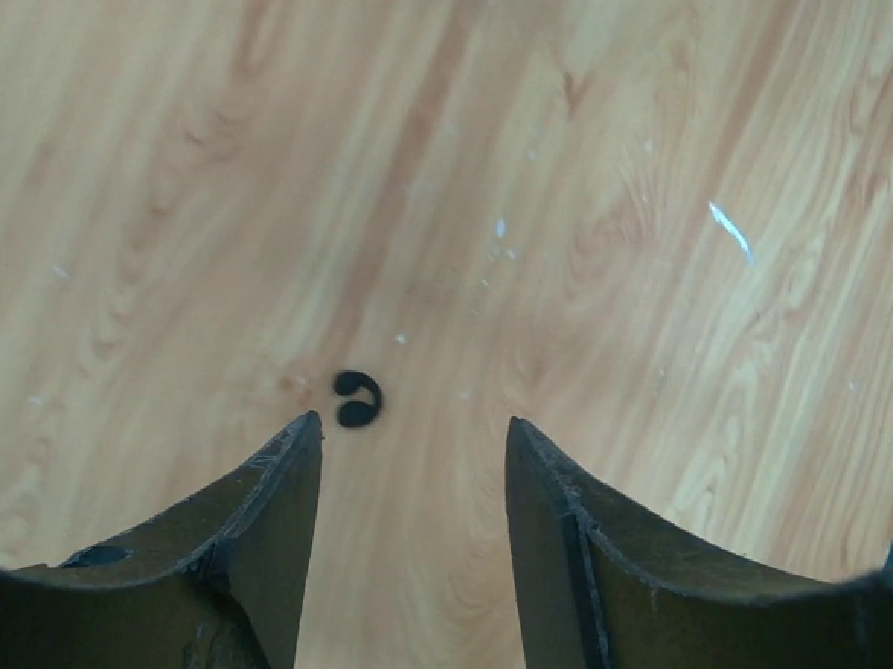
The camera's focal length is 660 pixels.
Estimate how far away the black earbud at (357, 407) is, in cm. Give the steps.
Real size ~ 2.6 cm
Edge pixels: (357, 372), (357, 427)
Size in the image = 427 - 372 = 55 px
Distance from the camera = focal length * real size / size in the image = 660 * 2.6 / 55 = 31.2 cm
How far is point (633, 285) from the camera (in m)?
0.306
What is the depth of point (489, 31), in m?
0.322
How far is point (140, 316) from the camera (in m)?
0.324
